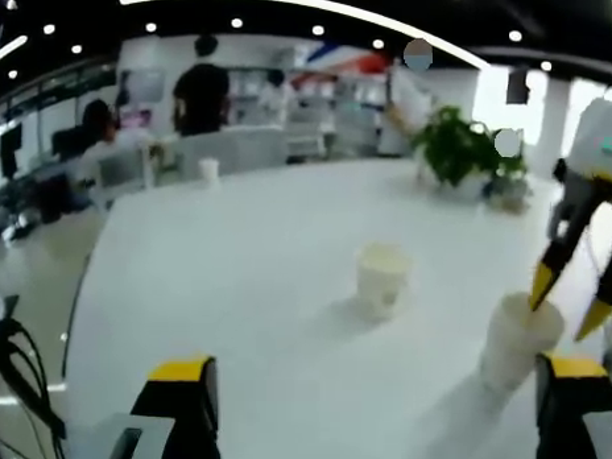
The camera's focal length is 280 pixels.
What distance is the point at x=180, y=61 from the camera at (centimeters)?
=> 372.7 centimeters
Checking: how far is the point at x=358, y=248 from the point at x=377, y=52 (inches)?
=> 244.5 inches
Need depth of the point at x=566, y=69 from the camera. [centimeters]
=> 280.3 centimeters
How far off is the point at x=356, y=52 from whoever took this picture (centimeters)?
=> 501.6 centimeters
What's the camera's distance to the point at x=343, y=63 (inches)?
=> 197.8 inches
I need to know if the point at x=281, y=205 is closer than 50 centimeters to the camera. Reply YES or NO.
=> NO
